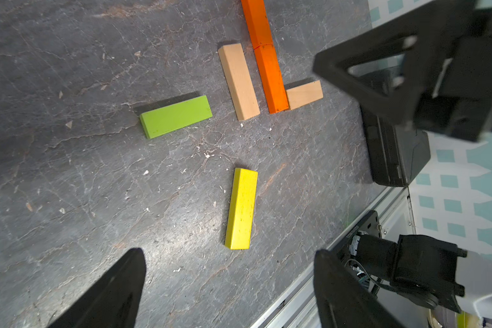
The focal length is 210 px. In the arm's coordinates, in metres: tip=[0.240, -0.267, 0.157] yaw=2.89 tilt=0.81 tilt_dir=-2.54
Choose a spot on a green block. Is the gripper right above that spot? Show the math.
Green block: at (165, 119)
Where the gripper would land: (145, 208)
Error right in the picture ≈ 0.014 m
Error up in the picture ≈ 0.082 m
Picture right, in the arm's axes = (cos(yaw), sin(yaw)) = (cos(2.89), sin(2.89)) = (-0.969, 0.249)
Picture up, in the arm's axes = (-sin(yaw), cos(yaw)) = (-0.249, -0.969)
Move = error right × picture right + error up × picture up = 0.014 × (-0.969, 0.249) + 0.082 × (-0.249, -0.969) = (-0.034, -0.076) m
New position = tip + move = (0.240, -0.267) + (-0.034, -0.076) = (0.206, -0.343) m
Distance to move = √((-0.034)² + (-0.076)²) = 0.083 m
Lined up (within 0.02 m)? 0.083 ≥ 0.02, so no
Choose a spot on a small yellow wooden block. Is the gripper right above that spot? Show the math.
Small yellow wooden block: at (245, 178)
Where the gripper would land: (145, 208)
Error right in the picture ≈ 0.115 m
Error up in the picture ≈ 0.023 m
Picture right, in the arm's axes = (cos(yaw), sin(yaw)) = (cos(2.89), sin(2.89)) = (-0.969, 0.249)
Picture up, in the arm's axes = (-sin(yaw), cos(yaw)) = (-0.249, -0.969)
Move = error right × picture right + error up × picture up = 0.115 × (-0.969, 0.249) + 0.023 × (-0.249, -0.969) = (-0.117, 0.006) m
New position = tip + move = (0.240, -0.267) + (-0.117, 0.006) = (0.123, -0.261) m
Distance to move = √((-0.117)² + 0.006²) = 0.117 m
Lined up (within 0.02 m)? 0.117 ≥ 0.02, so no
